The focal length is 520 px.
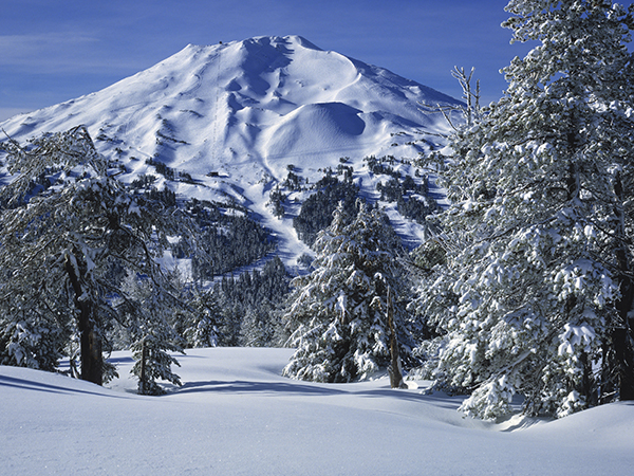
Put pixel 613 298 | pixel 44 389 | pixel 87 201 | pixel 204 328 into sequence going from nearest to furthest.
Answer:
pixel 44 389 → pixel 613 298 → pixel 87 201 → pixel 204 328

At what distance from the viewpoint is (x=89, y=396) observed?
7334 millimetres

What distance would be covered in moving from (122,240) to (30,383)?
6.35 metres

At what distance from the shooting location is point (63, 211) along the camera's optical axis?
42.3ft

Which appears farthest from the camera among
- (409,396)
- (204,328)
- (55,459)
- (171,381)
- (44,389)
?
(204,328)

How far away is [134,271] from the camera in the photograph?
542 inches

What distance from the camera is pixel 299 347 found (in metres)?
25.7

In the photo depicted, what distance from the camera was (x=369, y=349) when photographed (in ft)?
79.7

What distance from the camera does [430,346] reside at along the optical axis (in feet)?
53.5

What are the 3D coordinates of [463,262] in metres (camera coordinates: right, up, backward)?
(3.39, -0.59, -12.34)

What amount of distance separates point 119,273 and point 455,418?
10570 millimetres

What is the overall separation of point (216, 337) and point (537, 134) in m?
43.4

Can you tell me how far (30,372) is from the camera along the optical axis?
9.57 metres

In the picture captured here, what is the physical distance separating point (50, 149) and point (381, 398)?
1109cm

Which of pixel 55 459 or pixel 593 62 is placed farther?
pixel 593 62

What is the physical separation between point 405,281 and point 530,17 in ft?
50.3

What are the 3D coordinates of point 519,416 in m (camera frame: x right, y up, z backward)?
(4.68, -4.14, -12.28)

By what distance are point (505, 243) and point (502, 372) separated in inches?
110

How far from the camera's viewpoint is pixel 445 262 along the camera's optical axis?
17853 mm

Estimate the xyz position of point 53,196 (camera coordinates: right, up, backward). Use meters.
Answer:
(-6.91, 1.09, -13.37)

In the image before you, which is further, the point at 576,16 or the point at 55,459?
the point at 576,16

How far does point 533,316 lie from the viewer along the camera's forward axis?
35.6 feet
